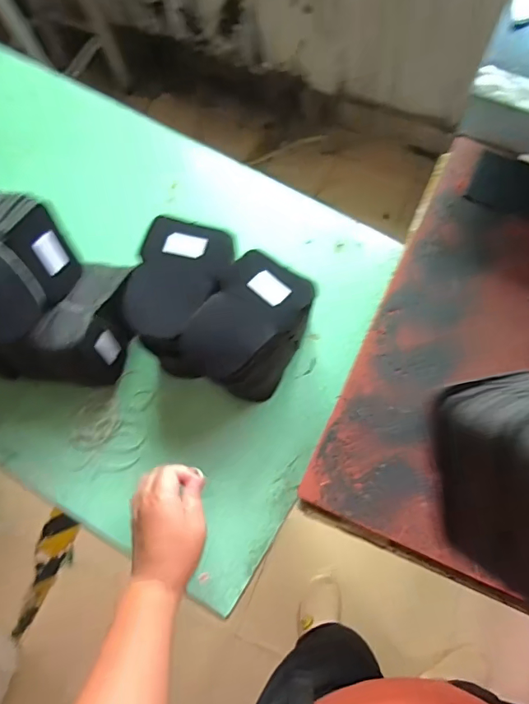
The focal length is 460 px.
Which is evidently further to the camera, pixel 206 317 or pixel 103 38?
pixel 103 38

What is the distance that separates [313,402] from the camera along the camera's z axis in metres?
0.583

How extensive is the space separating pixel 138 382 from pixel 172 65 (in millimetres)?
1402

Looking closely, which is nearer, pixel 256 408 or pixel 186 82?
pixel 256 408

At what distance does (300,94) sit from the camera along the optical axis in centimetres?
155.7

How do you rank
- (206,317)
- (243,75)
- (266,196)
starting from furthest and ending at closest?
1. (243,75)
2. (266,196)
3. (206,317)

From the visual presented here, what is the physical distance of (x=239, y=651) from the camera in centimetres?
109.6

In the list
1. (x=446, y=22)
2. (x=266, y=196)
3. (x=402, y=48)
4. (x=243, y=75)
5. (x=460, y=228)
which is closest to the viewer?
(x=460, y=228)

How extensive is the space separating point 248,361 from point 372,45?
124.0 centimetres

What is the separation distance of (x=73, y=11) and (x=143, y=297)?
158.8 cm

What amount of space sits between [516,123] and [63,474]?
644 millimetres

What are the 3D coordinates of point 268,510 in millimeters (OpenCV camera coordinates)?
(7, 191, 541)

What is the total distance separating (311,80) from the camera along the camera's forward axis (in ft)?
5.010

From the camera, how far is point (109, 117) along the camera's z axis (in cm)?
74.3

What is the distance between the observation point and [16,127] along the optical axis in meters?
0.756

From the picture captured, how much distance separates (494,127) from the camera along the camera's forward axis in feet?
1.584

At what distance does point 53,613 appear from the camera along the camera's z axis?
1.225m

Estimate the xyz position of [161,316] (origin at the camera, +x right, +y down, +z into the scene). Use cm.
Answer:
(-10.7, -3.6, 50.8)

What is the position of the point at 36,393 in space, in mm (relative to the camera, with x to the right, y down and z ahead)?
(-287, 56, 617)

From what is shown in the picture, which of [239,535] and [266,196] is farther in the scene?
[266,196]

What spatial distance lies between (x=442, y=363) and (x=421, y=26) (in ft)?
3.674

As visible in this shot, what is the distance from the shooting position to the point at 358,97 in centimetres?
152.8

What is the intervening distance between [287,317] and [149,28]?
4.978ft
